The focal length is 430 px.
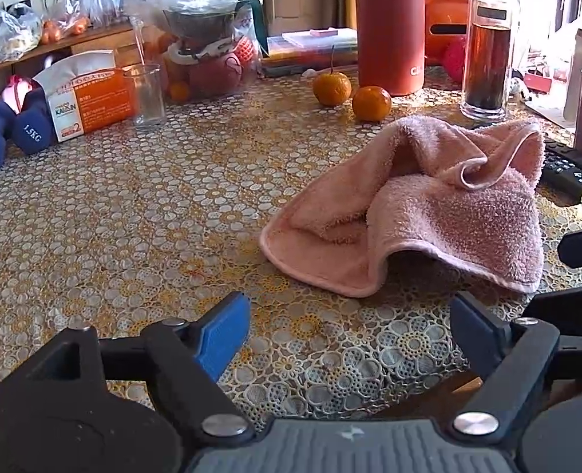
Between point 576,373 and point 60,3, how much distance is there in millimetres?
2039

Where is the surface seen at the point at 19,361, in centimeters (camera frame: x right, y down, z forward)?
(-18.7, 8.8, 24.1)

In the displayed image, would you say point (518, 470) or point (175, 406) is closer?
point (518, 470)

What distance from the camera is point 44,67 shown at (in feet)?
4.703

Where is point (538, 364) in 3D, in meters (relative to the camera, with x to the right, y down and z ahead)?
(0.047, 0.026, 0.071)

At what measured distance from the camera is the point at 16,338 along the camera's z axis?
0.844ft

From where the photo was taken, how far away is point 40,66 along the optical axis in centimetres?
144.0

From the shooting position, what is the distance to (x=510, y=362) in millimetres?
74

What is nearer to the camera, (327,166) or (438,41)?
(327,166)

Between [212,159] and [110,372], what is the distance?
378mm

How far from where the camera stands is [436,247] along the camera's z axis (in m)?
0.241

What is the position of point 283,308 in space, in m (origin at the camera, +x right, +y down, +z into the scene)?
(-0.005, 0.046, 0.273)

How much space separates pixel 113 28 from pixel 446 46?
4.633ft

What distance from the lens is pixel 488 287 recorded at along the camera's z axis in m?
0.268

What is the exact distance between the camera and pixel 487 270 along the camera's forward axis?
25.0cm

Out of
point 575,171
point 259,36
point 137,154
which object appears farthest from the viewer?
point 259,36

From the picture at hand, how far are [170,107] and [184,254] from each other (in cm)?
35.8

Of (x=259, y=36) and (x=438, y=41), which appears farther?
(x=438, y=41)

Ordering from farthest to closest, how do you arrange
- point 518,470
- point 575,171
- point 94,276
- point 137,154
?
point 137,154 → point 575,171 → point 94,276 → point 518,470

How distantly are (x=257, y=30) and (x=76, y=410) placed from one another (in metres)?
0.574

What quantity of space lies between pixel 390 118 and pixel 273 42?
1.077 feet

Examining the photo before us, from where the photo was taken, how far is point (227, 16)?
1.840 feet

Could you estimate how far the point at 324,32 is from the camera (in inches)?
27.86
